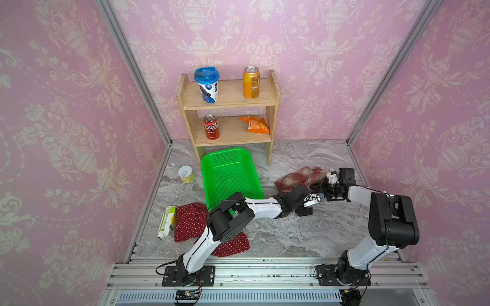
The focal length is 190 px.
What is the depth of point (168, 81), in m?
0.95
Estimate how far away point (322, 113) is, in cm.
110.0
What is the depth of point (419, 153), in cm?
77.1
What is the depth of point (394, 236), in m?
0.47
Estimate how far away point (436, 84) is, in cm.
70.0
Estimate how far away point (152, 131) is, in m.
1.10
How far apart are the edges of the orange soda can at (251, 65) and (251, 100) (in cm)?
12.5
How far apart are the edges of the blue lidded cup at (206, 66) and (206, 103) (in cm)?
13.3
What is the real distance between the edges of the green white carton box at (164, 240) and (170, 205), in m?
0.15
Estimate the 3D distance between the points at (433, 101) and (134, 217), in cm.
136.2
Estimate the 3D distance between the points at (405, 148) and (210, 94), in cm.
86.9
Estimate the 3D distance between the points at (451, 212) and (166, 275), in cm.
106.6
